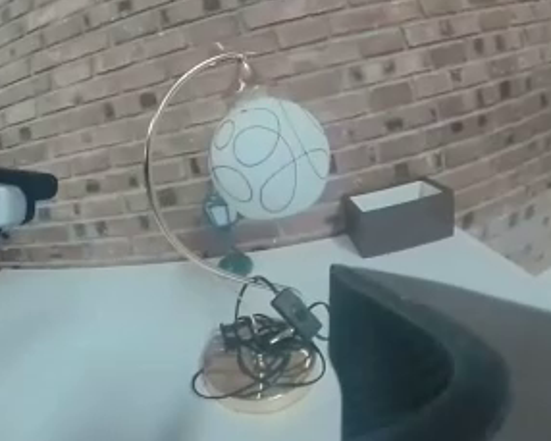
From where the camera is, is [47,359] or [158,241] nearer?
[47,359]

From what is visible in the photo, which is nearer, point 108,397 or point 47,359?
point 108,397

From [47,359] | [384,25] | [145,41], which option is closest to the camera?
[47,359]

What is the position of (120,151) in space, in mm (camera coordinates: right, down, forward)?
(-352, -151, 599)

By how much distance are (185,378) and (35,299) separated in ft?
1.48

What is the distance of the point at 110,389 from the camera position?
0.37 meters

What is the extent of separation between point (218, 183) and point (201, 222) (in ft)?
1.32

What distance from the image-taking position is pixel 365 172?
2.330 ft

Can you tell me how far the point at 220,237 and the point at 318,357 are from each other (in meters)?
0.39

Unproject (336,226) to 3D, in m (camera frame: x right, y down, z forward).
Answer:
(0.142, 0.015, 0.746)

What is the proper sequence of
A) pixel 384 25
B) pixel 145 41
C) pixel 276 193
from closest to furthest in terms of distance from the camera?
pixel 276 193 < pixel 145 41 < pixel 384 25

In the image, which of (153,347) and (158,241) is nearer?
(153,347)

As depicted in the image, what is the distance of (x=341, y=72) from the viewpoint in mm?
619

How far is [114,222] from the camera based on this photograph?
2.179 ft

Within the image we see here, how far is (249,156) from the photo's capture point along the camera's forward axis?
27.8 cm

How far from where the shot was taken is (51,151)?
0.57 metres

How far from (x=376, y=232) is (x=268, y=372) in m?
0.35

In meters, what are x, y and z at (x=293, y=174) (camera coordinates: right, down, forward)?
(0.018, -0.043, 0.288)

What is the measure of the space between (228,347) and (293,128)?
0.31 meters

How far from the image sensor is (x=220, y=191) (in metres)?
0.31

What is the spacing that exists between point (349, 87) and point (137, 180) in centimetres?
53.0

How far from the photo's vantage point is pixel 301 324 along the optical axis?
0.34 metres

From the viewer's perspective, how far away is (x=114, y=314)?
1.739ft
